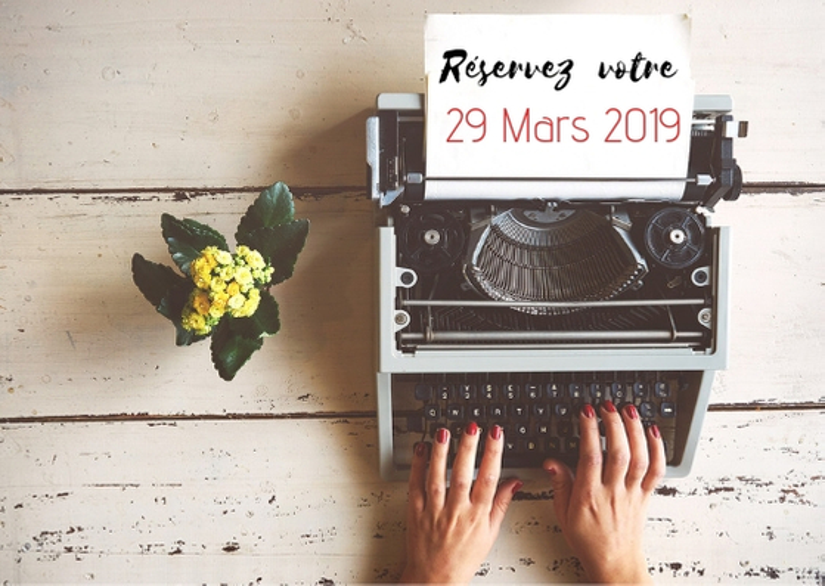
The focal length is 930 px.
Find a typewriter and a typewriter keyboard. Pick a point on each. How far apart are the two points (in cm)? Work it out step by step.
Typewriter: pixel (546, 298), depth ≈ 76.3 cm
Typewriter keyboard: pixel (534, 408), depth ≈ 79.3 cm
Offset in the image plane ≈ 9.4 cm
Depth offset = 79.3 - 76.3 = 3.0 cm
Distance = sqrt(offset in the image plane^2 + depth offset^2) = sqrt(9.4^2 + 3.0^2) = 9.9 cm
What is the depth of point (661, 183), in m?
0.710
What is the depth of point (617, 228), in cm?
74.1
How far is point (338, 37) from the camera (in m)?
0.824
